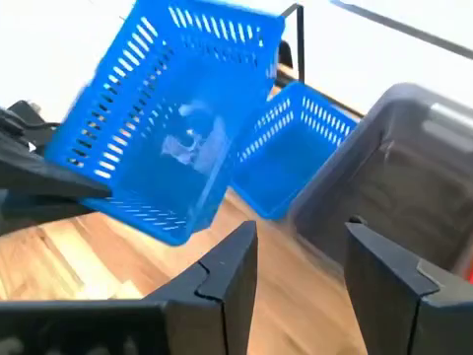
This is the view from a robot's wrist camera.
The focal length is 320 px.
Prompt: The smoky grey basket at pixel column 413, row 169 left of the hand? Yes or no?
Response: no

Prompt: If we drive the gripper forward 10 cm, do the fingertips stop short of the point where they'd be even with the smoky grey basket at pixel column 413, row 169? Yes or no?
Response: yes

